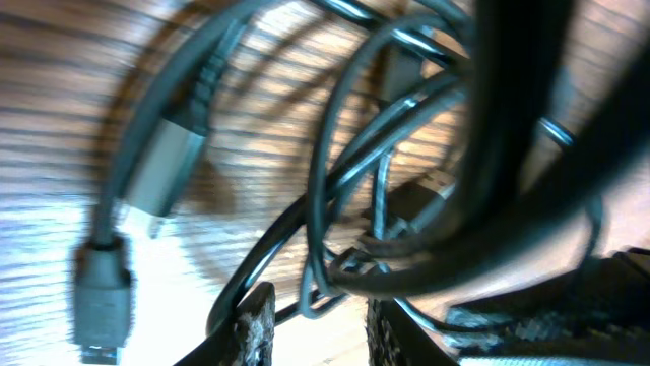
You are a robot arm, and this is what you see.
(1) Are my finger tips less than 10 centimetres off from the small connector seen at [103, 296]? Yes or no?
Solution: Yes.
